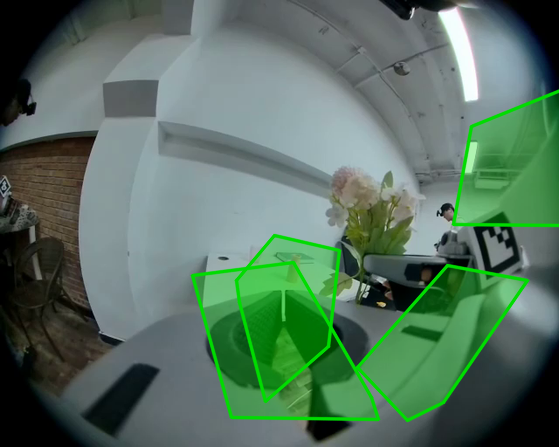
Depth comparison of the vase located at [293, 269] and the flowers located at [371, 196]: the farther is the vase.
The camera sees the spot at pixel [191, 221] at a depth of 71.1 cm.
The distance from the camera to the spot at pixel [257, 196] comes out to 88.5 cm.
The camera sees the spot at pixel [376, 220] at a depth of 15.1 cm.
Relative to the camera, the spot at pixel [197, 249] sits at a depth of 73.9 cm.
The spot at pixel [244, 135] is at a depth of 65.4 cm.
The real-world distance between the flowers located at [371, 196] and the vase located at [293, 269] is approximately 50.9 cm.
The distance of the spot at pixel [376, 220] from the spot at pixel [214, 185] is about 84.2 cm.
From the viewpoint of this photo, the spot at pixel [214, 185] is 75.3 cm away.
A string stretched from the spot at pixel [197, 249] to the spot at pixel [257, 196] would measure 51.8 cm.
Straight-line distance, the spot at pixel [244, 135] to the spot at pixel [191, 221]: 59.3 cm.
